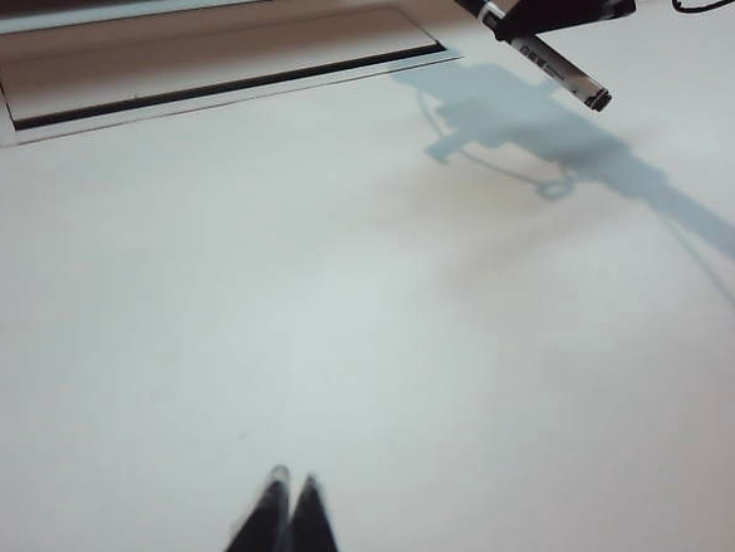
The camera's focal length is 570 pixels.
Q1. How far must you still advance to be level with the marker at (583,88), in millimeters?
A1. To be level with the marker at (583,88), the gripper must still advance 339mm.

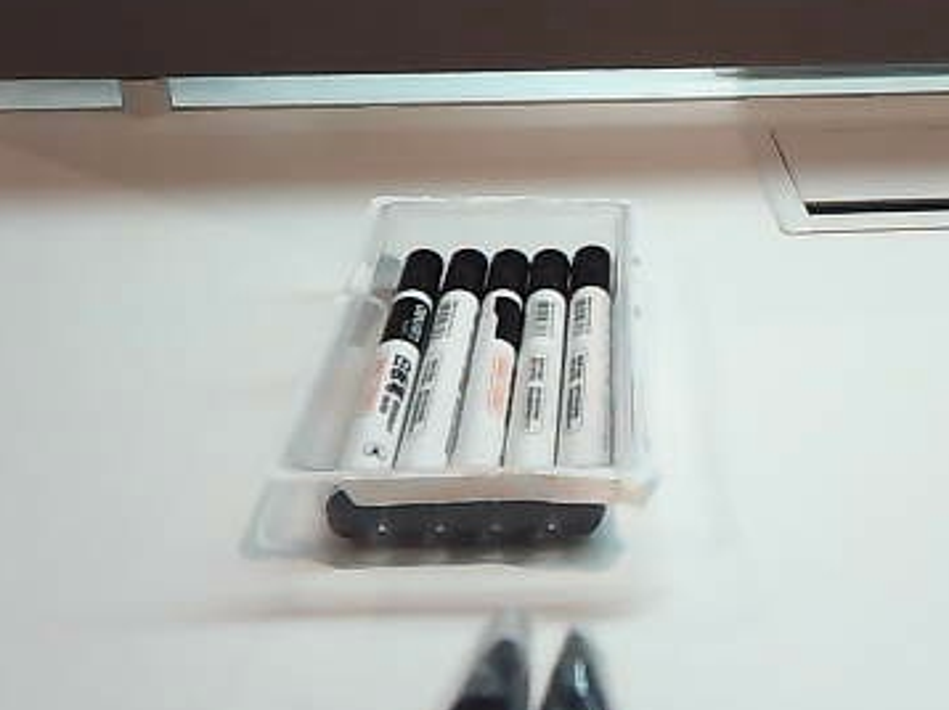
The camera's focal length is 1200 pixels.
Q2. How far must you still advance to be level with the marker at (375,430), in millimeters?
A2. To be level with the marker at (375,430), the gripper must still advance 216mm.

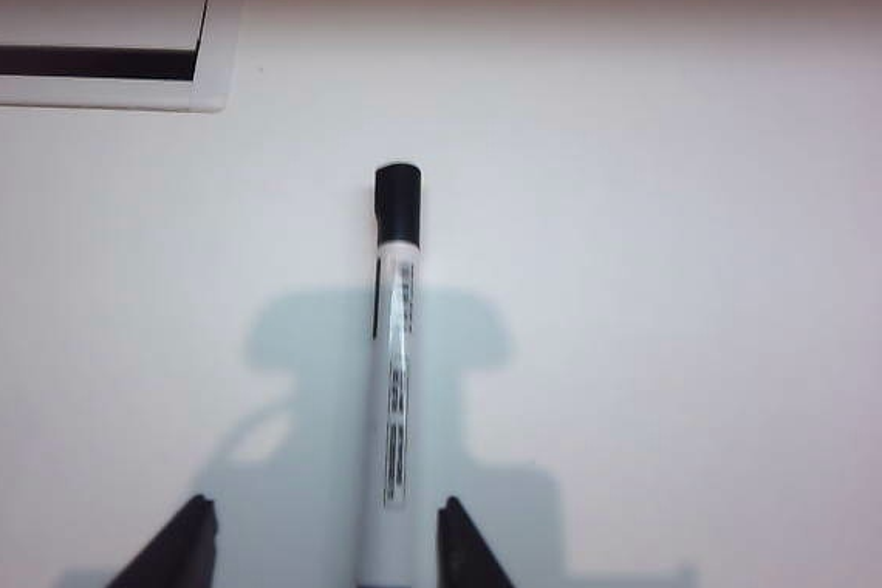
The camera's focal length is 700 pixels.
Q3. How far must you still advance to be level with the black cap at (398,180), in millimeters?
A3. To be level with the black cap at (398,180), the gripper must still advance 166mm.

